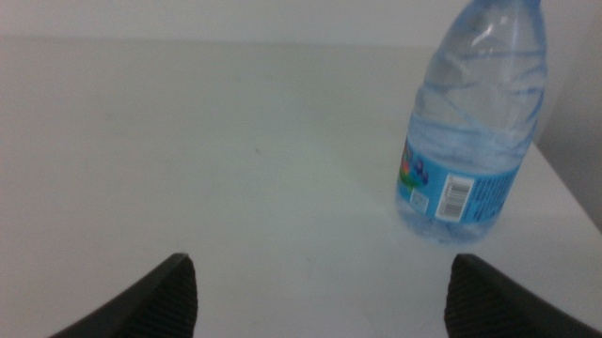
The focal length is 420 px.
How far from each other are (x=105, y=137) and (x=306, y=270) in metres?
0.211

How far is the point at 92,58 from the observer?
1.549ft

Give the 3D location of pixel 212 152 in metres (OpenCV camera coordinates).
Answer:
(-0.070, -0.013, 0.334)

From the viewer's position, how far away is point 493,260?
0.829ft

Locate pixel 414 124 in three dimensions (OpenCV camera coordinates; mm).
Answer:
(63, -25, 237)

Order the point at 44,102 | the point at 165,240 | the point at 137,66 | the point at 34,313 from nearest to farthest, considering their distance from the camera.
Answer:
the point at 34,313
the point at 165,240
the point at 44,102
the point at 137,66

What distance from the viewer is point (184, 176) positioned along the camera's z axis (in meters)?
0.310

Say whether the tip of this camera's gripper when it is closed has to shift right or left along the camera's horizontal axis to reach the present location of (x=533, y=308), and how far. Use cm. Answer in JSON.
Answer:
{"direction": "right", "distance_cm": 4.0}

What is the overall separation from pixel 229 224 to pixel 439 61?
0.156 metres

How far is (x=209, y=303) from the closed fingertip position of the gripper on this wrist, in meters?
0.126

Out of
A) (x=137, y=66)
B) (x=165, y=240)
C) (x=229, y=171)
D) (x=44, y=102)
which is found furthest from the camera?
(x=137, y=66)

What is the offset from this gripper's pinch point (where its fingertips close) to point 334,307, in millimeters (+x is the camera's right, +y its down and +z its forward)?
(11, 42, 106)

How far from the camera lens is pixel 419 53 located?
505mm

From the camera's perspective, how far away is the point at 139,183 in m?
0.302

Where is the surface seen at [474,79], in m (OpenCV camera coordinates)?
(0.082, -0.042, 0.202)

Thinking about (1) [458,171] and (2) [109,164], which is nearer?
(1) [458,171]

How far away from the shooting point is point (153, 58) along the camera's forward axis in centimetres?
47.7

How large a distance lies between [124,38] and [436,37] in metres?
0.373

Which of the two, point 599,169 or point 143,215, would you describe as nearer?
point 143,215

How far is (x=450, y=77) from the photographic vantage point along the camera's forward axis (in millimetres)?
208

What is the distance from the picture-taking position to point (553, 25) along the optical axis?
19.54 inches

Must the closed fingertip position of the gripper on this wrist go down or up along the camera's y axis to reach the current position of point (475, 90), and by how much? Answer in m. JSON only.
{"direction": "up", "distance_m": 0.069}

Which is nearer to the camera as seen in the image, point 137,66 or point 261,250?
point 261,250

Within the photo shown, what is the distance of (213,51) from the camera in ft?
1.633

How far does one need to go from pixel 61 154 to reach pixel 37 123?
0.197 feet

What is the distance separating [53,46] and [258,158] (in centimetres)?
33.2

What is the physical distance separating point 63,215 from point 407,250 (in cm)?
21.8
